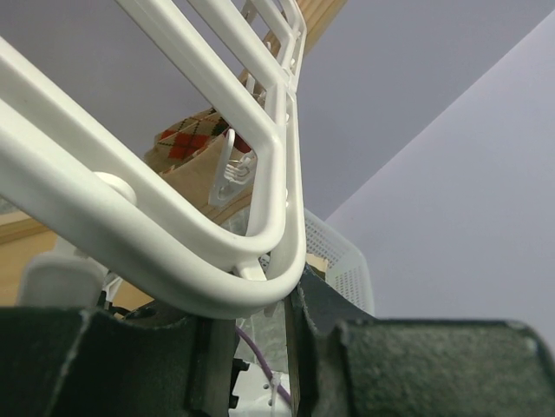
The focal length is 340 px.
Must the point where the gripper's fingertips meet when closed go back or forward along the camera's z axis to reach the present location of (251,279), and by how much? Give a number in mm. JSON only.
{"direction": "back", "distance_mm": 62}

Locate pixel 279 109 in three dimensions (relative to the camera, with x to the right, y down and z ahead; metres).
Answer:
(0.002, -0.053, 0.178)

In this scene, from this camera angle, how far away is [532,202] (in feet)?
2.410

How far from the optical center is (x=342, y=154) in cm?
90.2

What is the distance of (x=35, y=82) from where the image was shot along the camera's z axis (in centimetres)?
6.1

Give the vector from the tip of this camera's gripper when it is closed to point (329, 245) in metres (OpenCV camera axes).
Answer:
(0.149, 0.076, 0.769)

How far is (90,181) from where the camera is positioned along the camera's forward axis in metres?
0.062

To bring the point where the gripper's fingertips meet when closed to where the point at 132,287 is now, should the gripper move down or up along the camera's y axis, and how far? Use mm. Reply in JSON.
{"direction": "down", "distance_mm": 106}

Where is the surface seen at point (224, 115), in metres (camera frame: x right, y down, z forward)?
(-0.022, -0.041, 0.146)

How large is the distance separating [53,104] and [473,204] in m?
0.920

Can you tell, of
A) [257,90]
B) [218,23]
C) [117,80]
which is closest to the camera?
[218,23]

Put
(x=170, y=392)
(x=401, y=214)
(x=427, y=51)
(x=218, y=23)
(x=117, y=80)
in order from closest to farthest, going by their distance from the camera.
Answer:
(x=170, y=392) < (x=218, y=23) < (x=117, y=80) < (x=427, y=51) < (x=401, y=214)

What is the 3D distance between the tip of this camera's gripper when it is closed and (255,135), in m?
0.051

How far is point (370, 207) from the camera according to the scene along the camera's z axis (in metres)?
1.024

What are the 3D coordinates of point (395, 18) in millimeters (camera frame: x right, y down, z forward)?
(230, -372, 652)

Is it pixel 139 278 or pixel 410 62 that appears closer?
pixel 139 278

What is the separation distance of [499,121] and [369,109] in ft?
1.025

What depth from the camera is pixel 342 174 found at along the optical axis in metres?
0.971

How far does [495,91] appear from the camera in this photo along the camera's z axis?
0.819 metres

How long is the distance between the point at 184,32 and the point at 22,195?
9.3cm

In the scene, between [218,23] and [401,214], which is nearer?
[218,23]

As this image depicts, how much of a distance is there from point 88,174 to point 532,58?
3.298 feet

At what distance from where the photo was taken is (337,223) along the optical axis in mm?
1100

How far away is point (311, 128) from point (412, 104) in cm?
27.8

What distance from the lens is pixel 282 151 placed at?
0.147 metres

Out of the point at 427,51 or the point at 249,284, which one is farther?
the point at 427,51

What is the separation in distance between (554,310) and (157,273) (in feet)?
2.871
